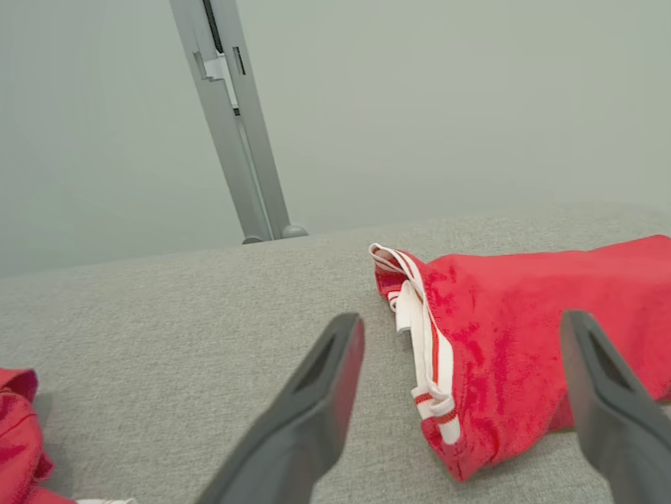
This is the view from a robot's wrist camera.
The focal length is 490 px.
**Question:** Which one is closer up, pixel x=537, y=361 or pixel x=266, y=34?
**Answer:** pixel x=537, y=361

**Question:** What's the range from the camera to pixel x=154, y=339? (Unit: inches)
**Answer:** 13.5

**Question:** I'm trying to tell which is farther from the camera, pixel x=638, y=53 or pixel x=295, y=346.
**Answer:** pixel x=638, y=53

